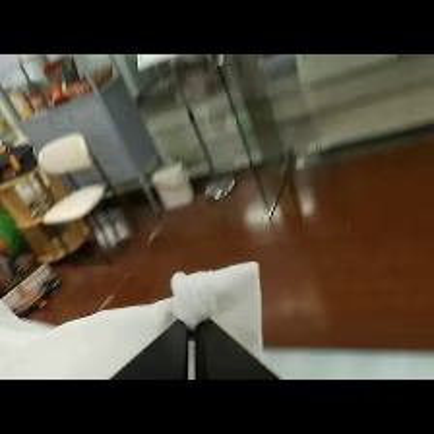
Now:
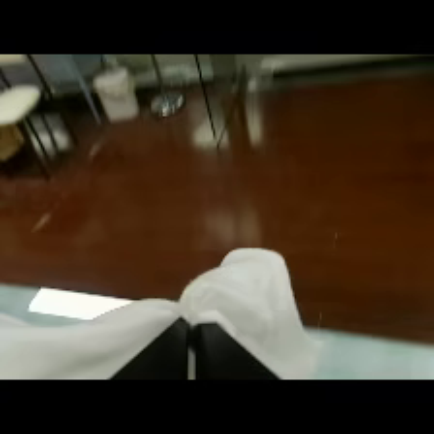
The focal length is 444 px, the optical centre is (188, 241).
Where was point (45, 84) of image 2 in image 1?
[109, 183]
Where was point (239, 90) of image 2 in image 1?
[288, 168]
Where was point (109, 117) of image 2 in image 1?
[166, 205]
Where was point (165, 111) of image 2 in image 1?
[218, 194]
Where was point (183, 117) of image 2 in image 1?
[235, 197]
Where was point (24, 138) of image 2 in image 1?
[88, 231]
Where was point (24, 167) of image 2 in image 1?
[89, 257]
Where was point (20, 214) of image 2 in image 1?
[85, 299]
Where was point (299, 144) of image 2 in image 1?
[353, 210]
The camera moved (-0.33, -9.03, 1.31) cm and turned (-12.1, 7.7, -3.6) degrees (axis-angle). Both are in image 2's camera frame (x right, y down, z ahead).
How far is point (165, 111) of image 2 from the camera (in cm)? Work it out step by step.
In image 1: (218, 194)
Lens distortion: small
Corrected for the turn = (218, 194) rotated by (12.1, -7.7, 3.6) degrees = (164, 96)
Parallax in y = 96 - 111 = -15 px
Pixels from centre = 96 - 241 = -145 px
Depth = (focal length × move down - pixels from centre × move ahead) / parallax = (444 × (-9.03) - (-145) × 1.31) / (-15) = (-4009.32 - (-189.95)) / (-15) = -3819.37 / (-15) = 254.6 cm
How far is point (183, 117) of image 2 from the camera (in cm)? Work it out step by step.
In image 1: (235, 197)
Lens distortion: small
Corrected for the turn = (235, 197) rotated by (12.1, -7.7, 3.6) degrees = (182, 101)
Parallax in y = 101 - 117 = -16 px
Pixels from centre = 101 - 241 = -140 px
Depth = (focal length × move down - pixels from centre × move ahead) / parallax = (444 × (-9.03) - (-140) × 1.31) / (-16) = (-4009.32 - (-183.4)) / (-16) = -3825.92 / (-16) = 239.1 cm
